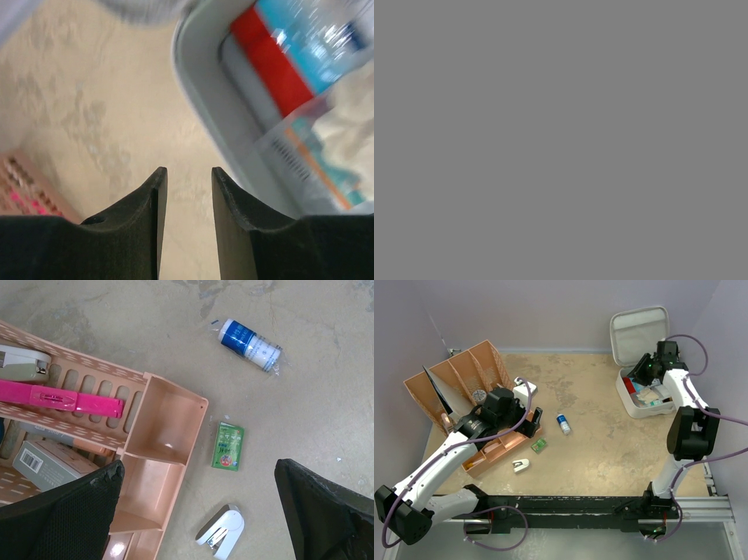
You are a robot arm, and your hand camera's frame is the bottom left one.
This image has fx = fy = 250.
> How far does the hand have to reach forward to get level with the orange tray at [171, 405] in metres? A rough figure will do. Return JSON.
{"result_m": 0.16}
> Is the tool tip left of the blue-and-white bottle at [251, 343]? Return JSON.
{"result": true}
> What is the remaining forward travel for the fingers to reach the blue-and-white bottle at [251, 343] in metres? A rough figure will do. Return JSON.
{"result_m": 0.20}
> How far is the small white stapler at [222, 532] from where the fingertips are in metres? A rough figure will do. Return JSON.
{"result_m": 0.20}
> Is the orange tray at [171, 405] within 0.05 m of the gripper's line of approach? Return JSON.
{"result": false}
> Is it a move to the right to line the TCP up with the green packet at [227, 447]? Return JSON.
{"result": true}
